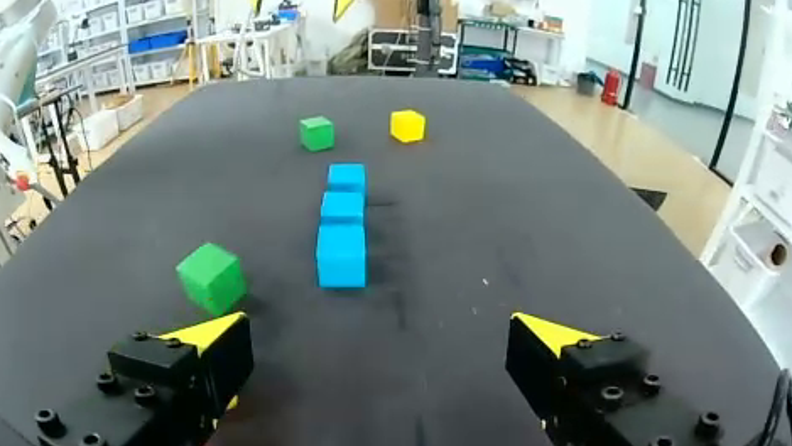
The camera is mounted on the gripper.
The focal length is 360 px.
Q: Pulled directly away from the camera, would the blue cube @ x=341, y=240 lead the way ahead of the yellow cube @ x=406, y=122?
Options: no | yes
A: no
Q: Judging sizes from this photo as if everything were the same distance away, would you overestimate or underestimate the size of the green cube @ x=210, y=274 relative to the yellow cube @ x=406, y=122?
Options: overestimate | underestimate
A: overestimate
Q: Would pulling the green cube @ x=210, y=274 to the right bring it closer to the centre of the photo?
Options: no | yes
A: yes
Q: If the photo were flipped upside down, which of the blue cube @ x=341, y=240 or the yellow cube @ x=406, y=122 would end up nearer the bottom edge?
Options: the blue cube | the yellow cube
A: the yellow cube
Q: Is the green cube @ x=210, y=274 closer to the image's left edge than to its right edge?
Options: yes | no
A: yes
